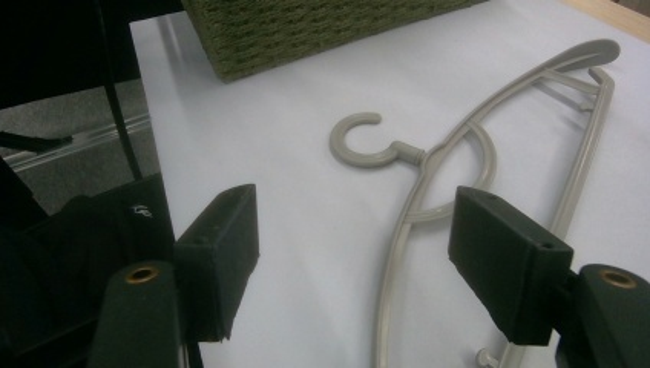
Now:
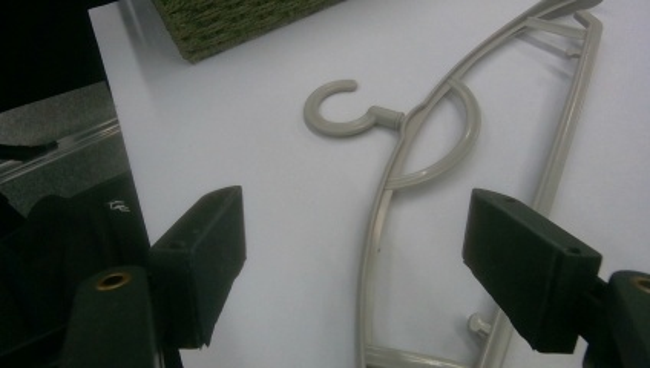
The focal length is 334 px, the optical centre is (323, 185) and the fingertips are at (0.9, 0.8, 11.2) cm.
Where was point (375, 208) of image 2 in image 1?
[394, 239]
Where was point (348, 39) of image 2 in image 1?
[374, 73]
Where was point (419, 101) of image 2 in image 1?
[439, 140]
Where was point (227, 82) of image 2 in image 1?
[258, 104]
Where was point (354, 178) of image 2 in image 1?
[375, 209]
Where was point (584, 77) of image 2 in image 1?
[596, 131]
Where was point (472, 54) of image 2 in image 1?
[491, 99]
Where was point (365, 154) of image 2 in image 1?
[386, 186]
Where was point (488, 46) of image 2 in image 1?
[506, 92]
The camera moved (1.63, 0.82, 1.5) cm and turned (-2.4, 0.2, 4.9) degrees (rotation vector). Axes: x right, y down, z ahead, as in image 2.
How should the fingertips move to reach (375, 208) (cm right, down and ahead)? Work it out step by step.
Match in image 1: (394, 239)
Lens distortion: small
With the camera's turn undone = (394, 239) rotated by (2.4, -0.2, -4.9) degrees = (396, 219)
Disparity in x = 396 - 375 = 21 px
Pixels from centre = 396 - 323 = 73 px
Depth = (focal length * move right - pixels from centre * move ahead) / disparity = (334 * 1.63 - 73 * 1.5) / 21 = (544.42 - 109.5) / 21 = 434.92 / 21 = 20.7 cm
Right of the camera = (x - centre x) * depth / focal length = (375 - 323) * 20.7 / 334 = 3.2 cm
Down from the camera = (y - centre y) * depth / focal length = (208 - 185) * 20.7 / 334 = 1.4 cm
From the fingertips = (right, down, depth) - fingertips = (3.2, 1.4, 20.7) - (0.9, 0.8, 11.2) = (2.3, 0.6, 9.5) cm
Between the fingers? no
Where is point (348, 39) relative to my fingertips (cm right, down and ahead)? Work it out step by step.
Match in image 1: (374, 73)
Lens distortion: small
With the camera's turn undone = (374, 73) rotated by (2.4, -0.2, -4.9) degrees = (363, 53)
Disparity in x = 363 - 348 = 15 px
Pixels from centre = 363 - 323 = 40 px
Depth = (focal length * move right - pixels from centre * move ahead) / disparity = (334 * 1.63 - 40 * 1.5) / 15 = (544.42 - 60) / 15 = 484.42 / 15 = 32.3 cm
Right of the camera = (x - centre x) * depth / focal length = (348 - 323) * 32.3 / 334 = 2.4 cm
Down from the camera = (y - centre y) * depth / focal length = (39 - 185) * 32.3 / 334 = -14.1 cm
From the fingertips = (right, down, depth) - fingertips = (2.4, -14.1, 32.3) - (0.9, 0.8, 11.2) = (1.5, -14.9, 21.1) cm
Between the fingers? no
